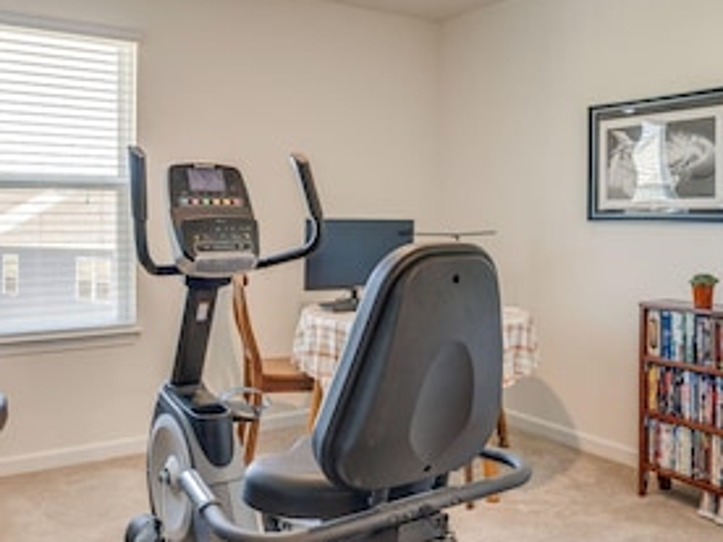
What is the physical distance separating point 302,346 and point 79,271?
1156 mm

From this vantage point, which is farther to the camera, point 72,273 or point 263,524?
point 72,273

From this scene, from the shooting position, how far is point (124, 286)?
3.60 metres

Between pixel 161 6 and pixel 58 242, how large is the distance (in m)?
1.27

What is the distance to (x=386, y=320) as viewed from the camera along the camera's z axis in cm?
124

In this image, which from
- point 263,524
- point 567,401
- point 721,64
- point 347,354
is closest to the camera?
point 347,354

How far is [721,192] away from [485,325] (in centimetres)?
230

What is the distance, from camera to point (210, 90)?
3777mm

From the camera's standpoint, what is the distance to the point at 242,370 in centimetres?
383

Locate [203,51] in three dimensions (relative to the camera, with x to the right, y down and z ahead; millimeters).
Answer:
(-825, -1137, 3745)

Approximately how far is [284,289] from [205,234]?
2064 mm

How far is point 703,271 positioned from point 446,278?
2435 mm

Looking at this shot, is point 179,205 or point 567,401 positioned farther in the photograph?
point 567,401

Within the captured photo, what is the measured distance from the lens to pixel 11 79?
3249mm

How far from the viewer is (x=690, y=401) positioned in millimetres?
3097

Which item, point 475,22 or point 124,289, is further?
point 475,22

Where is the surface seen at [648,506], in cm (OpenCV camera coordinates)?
(115, 95, 317)

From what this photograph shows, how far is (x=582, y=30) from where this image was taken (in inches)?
149

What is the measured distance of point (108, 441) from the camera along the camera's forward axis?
3578 mm

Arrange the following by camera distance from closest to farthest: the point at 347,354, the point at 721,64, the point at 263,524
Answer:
the point at 347,354
the point at 263,524
the point at 721,64

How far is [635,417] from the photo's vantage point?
11.9ft

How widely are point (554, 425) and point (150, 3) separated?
299 centimetres

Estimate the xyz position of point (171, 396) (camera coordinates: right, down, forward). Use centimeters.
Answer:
(-55, 36, 212)
